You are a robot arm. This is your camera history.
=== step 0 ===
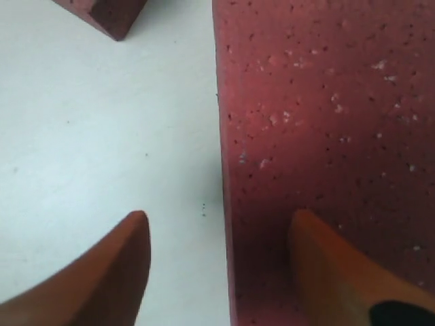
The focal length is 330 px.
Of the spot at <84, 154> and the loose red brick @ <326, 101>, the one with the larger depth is the spot at <84, 154>.
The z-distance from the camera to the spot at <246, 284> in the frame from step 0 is 12 cm.
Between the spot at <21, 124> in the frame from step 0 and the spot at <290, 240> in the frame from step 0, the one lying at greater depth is the spot at <21, 124> in the frame from step 0.
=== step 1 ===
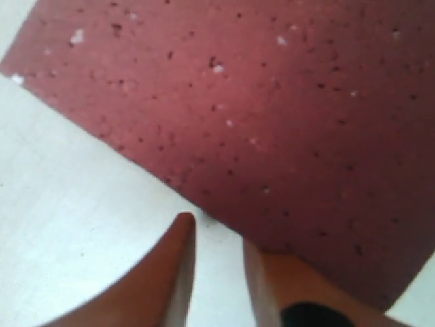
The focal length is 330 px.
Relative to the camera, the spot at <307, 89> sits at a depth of 8 cm.
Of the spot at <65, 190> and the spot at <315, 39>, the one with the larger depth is the spot at <65, 190>.
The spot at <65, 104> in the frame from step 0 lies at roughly 17 cm from the camera.
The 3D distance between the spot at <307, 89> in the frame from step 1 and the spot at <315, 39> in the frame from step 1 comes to 1 cm.
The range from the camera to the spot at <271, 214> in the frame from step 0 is 12 cm.
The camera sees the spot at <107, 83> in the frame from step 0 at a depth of 17 cm.
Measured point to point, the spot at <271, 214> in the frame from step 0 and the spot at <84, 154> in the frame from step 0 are 10 cm apart.
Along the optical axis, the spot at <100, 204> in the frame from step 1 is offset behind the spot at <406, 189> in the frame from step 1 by 5 cm.
